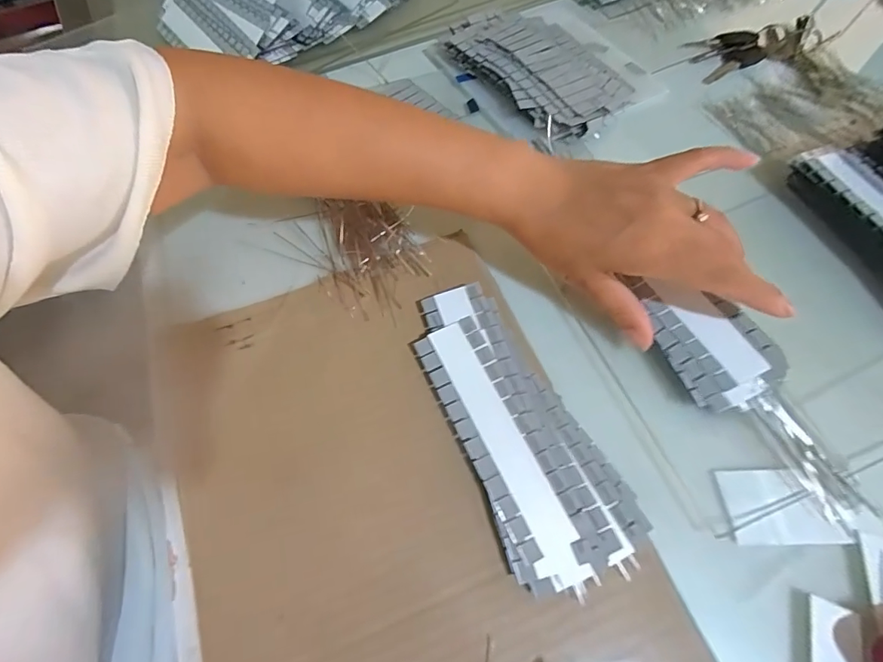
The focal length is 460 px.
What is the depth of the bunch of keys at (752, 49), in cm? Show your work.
Edges: (688, 61), (816, 29)
Physical size: about 12.4 cm
Size in the image = sqrt((816 - 688)^2 + (61 - 29)^2) = 132 px
Depth = focal length * physical size / size in the image = 460 * 12.4 / 132 = 43.2 cm
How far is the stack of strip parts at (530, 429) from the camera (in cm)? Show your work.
Edges: (445, 289), (581, 596)
Physical size: about 19.1 cm
Size in the image = sqrt((581 - 445)^2 + (596 - 289)^2) = 336 px
Depth = focal length * physical size / size in the image = 460 * 19.1 / 336 = 26.1 cm
